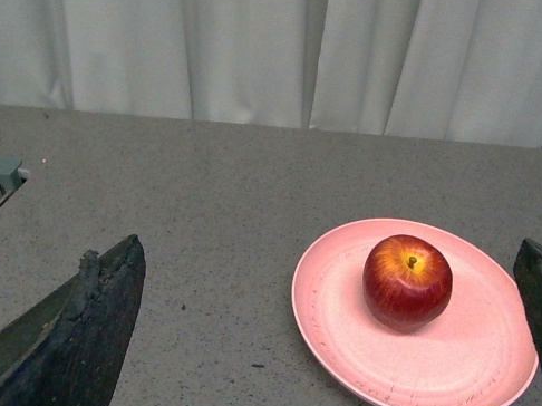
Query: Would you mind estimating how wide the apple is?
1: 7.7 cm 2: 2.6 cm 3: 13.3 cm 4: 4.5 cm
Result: 1
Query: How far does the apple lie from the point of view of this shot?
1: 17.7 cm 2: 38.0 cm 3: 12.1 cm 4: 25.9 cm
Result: 2
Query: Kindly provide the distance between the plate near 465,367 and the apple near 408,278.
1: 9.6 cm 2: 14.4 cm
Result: 1
